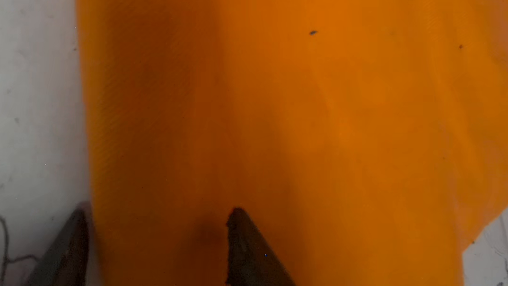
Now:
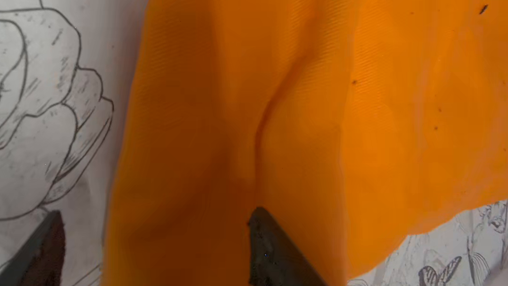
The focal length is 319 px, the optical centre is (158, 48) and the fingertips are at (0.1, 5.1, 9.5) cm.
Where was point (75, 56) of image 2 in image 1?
[2, 248]
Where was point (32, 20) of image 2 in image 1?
out of view
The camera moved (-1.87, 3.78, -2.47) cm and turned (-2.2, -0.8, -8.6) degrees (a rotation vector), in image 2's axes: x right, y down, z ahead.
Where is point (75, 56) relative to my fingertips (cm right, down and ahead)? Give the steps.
In image 1: (2, 248)
Lens distortion: small
With the camera's turn undone = (2, 248) rotated by (2.2, 0.8, 8.6) degrees = (-16, 206)
Shift in y = 206 - 56 = 150 px
Pixels from centre = 206 - 48 = 158 px
Depth = (focal length * move down - pixels from centre * move ahead) / shift = (319 * 3.78 - 158 * (-2.47)) / 150 = (1205.82 - (-390.26)) / 150 = 1596.08 / 150 = 10.6 cm
Right of the camera = (x - centre x) * depth / focal length = (75 - 158) * 10.6 / 319 = -2.8 cm
Down from the camera = (y - centre y) * depth / focal length = (56 - 48) * 10.6 / 319 = 0.3 cm
From the fingertips = (right, down, depth) - fingertips = (-2.8, 0.3, 10.6) - (0.1, 5.1, 9.5) = (-2.9, -4.8, 1.1) cm
Between the fingers? no
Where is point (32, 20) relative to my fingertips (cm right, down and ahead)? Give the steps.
In image 1: out of view, so can't triangulate
Depth ≈ 10.5 cm
Right of the camera = (x - centre x) * depth / focal length = (32 - 158) * 10.5 / 319 = -4.1 cm
Down from the camera = (y - centre y) * depth / focal length = (20 - 48) * 10.5 / 319 = -0.9 cm
From the fingertips = (right, down, depth) - fingertips = (-4.1, -0.9, 10.5) - (0.1, 5.1, 9.5) = (-4.2, -6.0, 1.0) cm
Between the fingers? no
